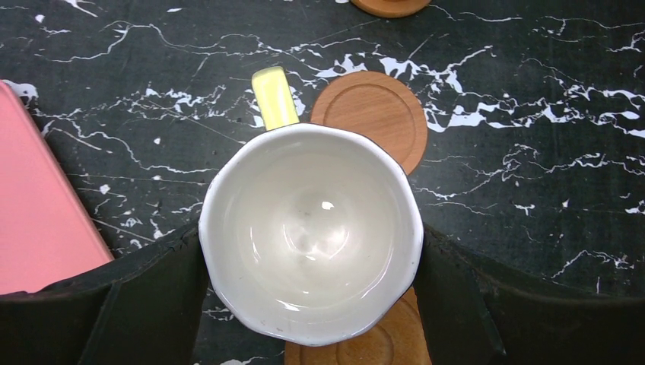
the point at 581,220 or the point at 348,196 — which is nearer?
the point at 348,196

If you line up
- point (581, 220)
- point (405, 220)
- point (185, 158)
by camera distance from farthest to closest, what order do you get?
point (581, 220), point (185, 158), point (405, 220)

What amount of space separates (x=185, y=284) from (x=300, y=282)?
0.043 m

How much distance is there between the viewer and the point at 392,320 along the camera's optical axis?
0.228 metres

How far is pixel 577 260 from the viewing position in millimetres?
253

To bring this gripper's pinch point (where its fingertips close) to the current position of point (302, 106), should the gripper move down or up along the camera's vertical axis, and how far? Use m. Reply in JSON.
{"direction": "up", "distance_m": 0.078}

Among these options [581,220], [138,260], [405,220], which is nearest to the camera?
[138,260]

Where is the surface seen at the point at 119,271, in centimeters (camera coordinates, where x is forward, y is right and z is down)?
(8.5, -5.1, 2.2)

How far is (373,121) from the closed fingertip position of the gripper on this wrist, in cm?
12.4

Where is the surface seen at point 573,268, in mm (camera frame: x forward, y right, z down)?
(252, 199, 65)

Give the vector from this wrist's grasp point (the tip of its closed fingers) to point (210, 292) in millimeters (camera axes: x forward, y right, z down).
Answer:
(77, -71, 56)

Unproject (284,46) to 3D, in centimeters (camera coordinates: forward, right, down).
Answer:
(25.2, -2.5, -10.7)

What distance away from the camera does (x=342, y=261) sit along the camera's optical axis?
0.131 meters

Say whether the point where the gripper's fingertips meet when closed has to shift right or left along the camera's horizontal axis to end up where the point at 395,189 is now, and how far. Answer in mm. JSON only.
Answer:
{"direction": "right", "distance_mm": 31}

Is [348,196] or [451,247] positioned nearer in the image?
[451,247]

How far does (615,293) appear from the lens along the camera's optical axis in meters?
0.253

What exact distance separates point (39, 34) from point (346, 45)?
226mm

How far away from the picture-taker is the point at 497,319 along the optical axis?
76 millimetres

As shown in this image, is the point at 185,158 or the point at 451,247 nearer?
the point at 451,247

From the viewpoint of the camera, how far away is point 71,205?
0.721 ft

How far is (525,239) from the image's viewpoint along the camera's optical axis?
0.252m

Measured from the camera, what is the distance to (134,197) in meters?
0.229

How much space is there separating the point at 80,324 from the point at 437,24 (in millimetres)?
295

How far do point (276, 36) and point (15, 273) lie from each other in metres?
0.244

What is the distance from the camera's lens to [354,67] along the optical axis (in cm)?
25.5

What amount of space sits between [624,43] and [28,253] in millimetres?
490

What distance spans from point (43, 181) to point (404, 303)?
0.262m
